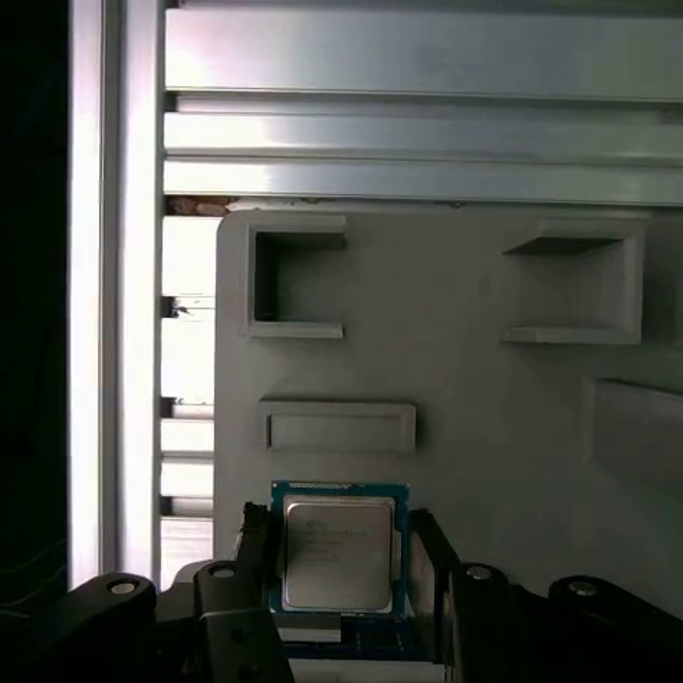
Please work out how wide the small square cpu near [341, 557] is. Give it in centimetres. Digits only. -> 3.3
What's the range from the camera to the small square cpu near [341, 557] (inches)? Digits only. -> 6.1
